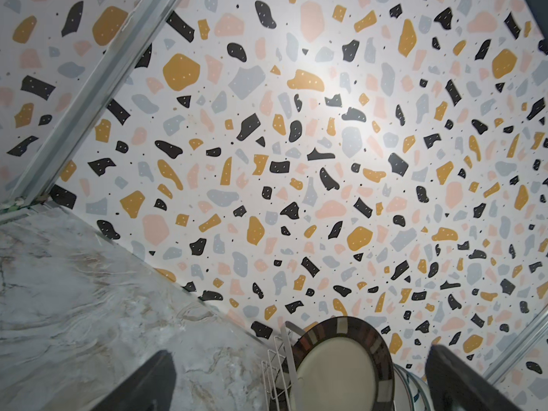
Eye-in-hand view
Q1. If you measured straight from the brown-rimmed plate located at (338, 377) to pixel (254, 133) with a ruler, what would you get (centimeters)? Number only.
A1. 46.3

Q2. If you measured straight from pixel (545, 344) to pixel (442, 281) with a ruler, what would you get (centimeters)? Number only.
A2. 36.6

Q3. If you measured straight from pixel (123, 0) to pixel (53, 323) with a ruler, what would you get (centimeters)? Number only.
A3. 44.1

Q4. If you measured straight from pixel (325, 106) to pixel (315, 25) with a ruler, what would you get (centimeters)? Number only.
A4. 14.0

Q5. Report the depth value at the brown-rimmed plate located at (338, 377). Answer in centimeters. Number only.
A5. 43.8

